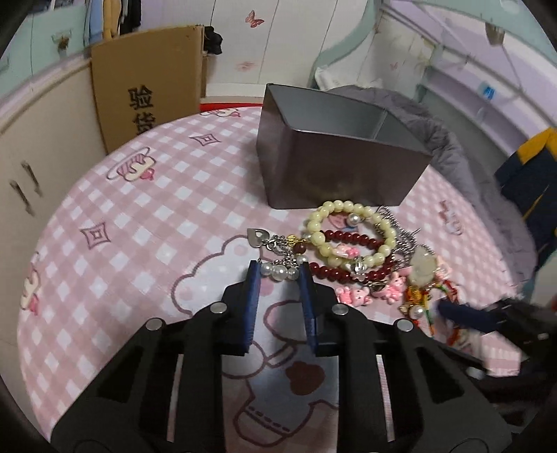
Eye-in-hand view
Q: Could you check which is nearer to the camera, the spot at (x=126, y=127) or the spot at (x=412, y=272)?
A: the spot at (x=412, y=272)
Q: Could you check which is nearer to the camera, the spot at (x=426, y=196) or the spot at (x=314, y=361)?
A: the spot at (x=314, y=361)
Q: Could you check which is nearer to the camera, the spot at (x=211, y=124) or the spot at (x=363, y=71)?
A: the spot at (x=211, y=124)
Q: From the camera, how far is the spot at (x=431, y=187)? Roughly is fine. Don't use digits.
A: twenty-five centimetres
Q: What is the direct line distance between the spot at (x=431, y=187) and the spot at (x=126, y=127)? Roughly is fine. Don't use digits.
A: one hundred centimetres
